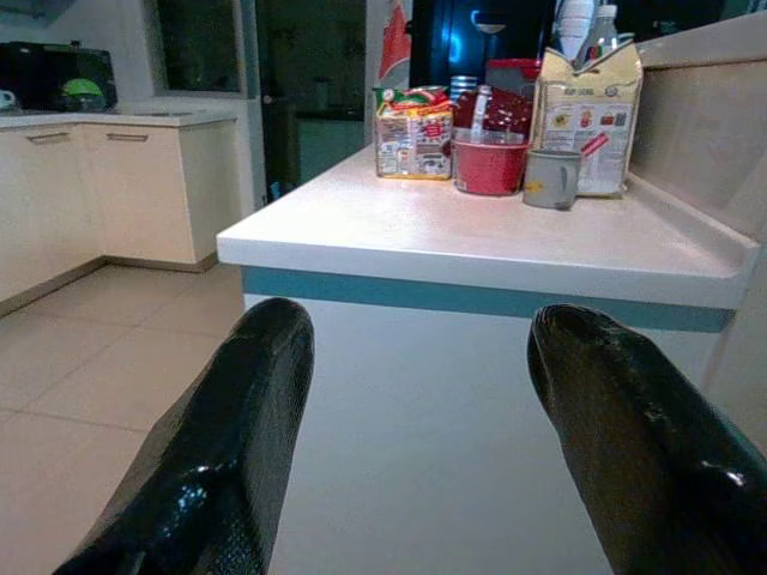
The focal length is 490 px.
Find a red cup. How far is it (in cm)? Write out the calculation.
Pixel: (485, 168)
Endpoints: (487, 194), (490, 144)
Span in pixels = √((490 − 487)² + (194 − 144)²) = 50 px
Actual span ≈ 8.1 cm
Depth = focal length × actual span ÷ span in pixels = 490 × 8.1 ÷ 50 = 79.4 cm
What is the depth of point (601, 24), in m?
0.818
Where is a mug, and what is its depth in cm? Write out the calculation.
Pixel: (553, 174)
Endpoints: (526, 176), (576, 182)
Span in pixels = √((576 − 526)² + (182 − 176)²) = 50 px
Actual span ≈ 7.3 cm
Depth = focal length × actual span ÷ span in pixels = 490 × 7.3 ÷ 50 = 71.5 cm
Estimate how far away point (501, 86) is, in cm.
93.3
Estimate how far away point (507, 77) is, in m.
0.922
